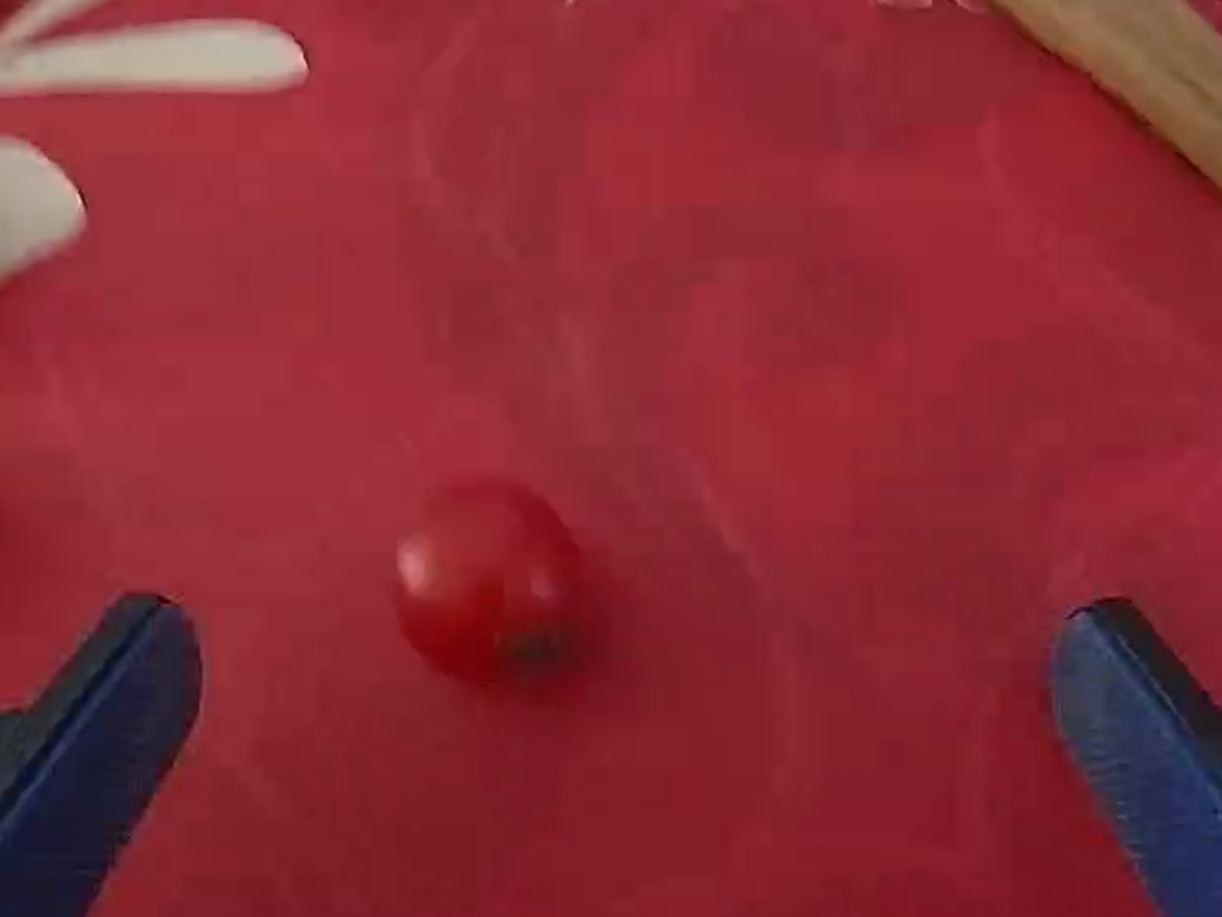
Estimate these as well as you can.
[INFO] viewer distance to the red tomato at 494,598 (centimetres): 11.2
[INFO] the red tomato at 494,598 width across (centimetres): 2.2
